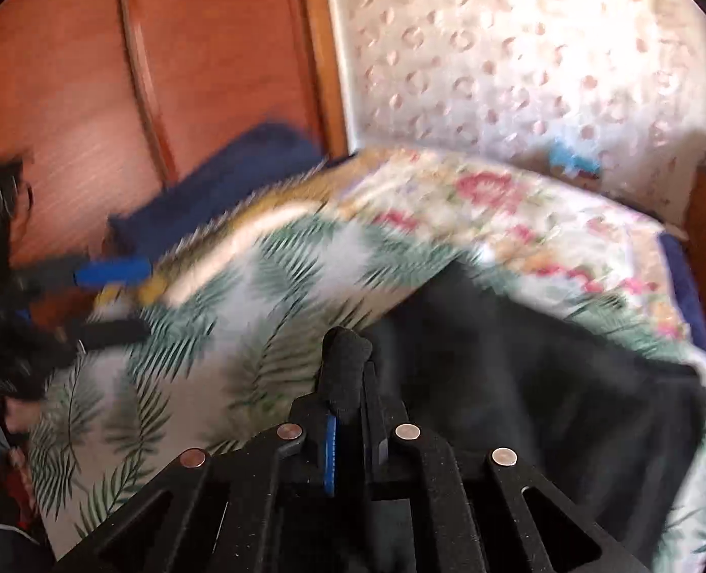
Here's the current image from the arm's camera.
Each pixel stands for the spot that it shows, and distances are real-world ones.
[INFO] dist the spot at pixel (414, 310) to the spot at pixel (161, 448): 19.8 centimetres
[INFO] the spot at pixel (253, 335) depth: 23.8 centimetres
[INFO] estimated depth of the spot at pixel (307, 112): 108.7 centimetres
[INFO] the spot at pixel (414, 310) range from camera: 20.6 centimetres
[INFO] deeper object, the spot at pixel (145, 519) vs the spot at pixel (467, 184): the spot at pixel (467, 184)
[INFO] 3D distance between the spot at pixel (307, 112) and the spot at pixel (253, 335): 112.0 centimetres
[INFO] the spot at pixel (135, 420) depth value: 17.7 centimetres
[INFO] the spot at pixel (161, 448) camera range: 16.2 centimetres
